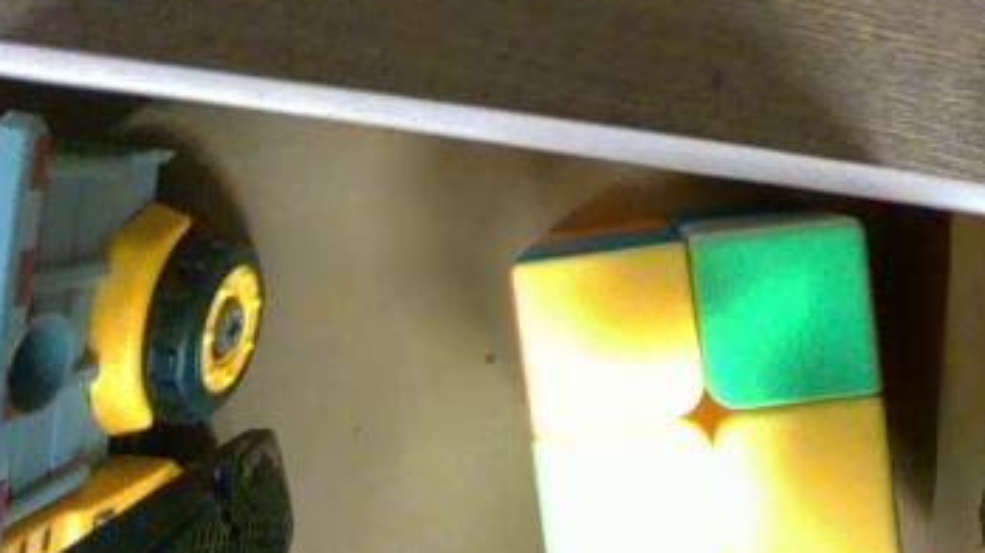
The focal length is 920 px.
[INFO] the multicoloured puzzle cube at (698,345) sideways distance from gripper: right 1.2cm
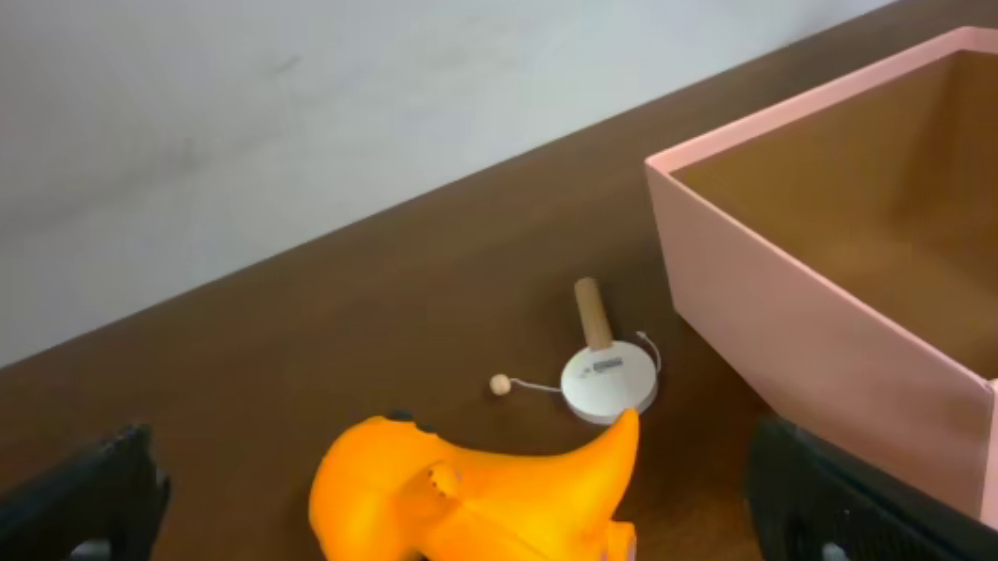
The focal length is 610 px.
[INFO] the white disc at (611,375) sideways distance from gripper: right 8.0cm
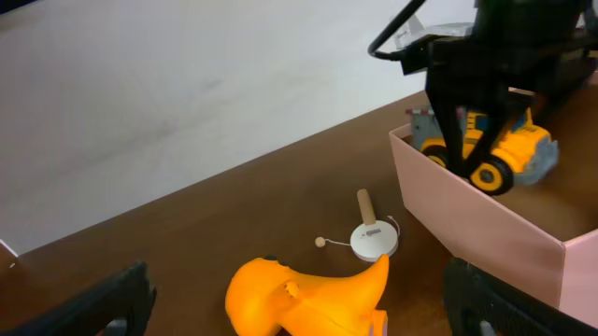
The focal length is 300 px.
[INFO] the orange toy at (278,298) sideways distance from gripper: left 1.6cm
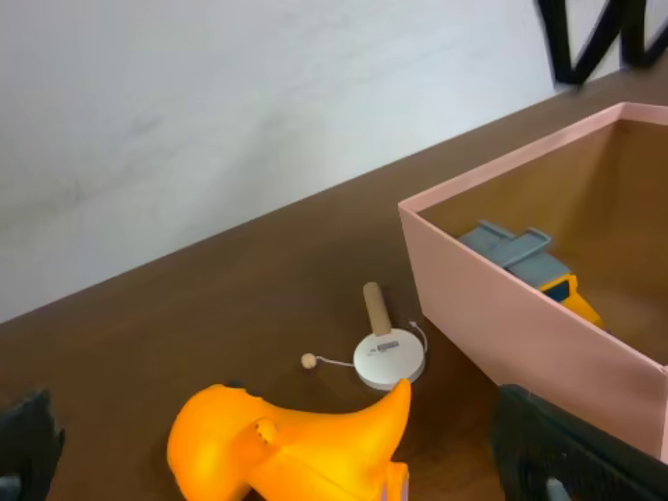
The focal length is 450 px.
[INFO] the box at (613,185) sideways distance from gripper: right 25.9cm
